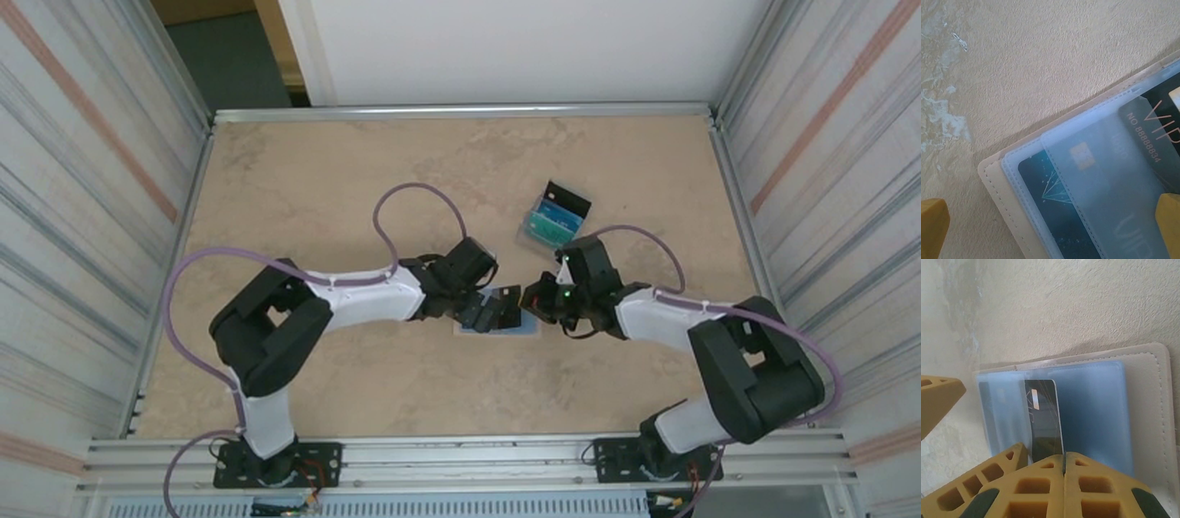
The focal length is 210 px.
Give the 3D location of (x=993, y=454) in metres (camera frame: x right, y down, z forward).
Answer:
(-0.050, 0.059, 0.192)

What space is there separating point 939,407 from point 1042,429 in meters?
0.12

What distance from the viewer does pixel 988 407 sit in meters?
0.18

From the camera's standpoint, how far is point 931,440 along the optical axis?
0.40 m

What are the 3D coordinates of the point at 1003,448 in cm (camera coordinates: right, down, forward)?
(-3.8, 4.8, 17.5)

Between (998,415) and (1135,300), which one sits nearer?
(1135,300)

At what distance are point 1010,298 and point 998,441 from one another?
0.364 ft

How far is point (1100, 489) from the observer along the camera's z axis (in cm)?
7.2

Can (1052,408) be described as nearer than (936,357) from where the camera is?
Yes

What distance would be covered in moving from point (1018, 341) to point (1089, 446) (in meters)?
0.08

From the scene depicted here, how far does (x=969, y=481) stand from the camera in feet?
0.38

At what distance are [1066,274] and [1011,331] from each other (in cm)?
5.9

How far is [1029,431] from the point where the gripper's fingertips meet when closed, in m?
0.05

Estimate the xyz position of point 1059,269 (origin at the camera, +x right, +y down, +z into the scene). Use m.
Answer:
(0.005, -0.061, 0.108)

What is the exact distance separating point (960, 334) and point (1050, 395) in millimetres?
151

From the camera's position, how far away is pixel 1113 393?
92 millimetres

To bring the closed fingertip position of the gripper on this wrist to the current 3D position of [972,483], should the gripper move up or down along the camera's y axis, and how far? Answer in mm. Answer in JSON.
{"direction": "down", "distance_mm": 18}

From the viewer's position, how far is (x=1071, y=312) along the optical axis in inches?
4.25

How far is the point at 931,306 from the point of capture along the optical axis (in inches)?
10.23

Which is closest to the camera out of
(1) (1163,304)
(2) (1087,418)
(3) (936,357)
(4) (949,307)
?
(1) (1163,304)

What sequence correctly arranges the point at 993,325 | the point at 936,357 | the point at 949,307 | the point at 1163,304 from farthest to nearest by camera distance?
1. the point at 936,357
2. the point at 949,307
3. the point at 993,325
4. the point at 1163,304

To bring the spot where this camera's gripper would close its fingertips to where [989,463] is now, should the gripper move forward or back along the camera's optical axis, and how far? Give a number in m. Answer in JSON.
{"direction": "forward", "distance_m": 0.032}

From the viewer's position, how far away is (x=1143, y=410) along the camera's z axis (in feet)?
0.29

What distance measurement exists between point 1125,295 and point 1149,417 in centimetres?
5.2

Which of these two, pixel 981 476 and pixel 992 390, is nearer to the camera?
pixel 981 476

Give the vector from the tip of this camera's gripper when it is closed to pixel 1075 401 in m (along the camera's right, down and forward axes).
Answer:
(0.006, -0.027, 0.016)

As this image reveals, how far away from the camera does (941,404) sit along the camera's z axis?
0.654 feet
